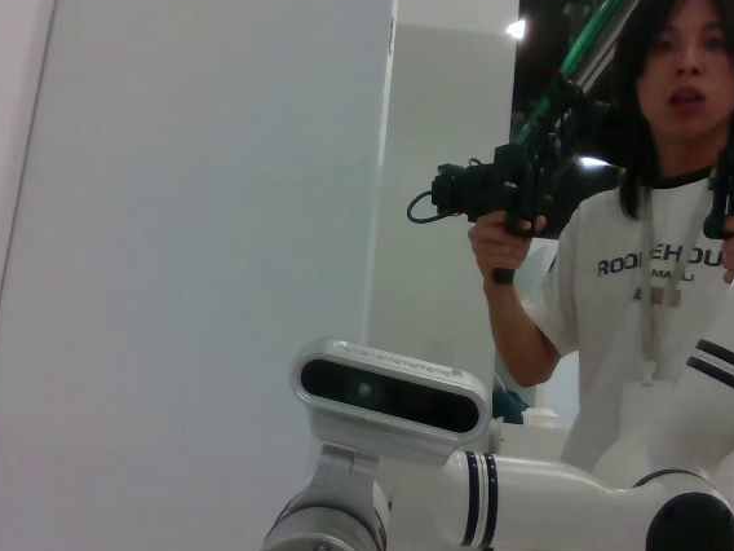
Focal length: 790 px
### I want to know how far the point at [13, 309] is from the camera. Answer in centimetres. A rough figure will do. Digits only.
85

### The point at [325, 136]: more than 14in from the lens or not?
yes

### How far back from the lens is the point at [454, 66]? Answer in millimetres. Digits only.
2110

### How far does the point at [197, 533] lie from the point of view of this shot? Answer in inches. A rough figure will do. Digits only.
32

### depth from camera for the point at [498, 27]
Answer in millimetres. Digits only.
2128

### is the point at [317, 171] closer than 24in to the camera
no

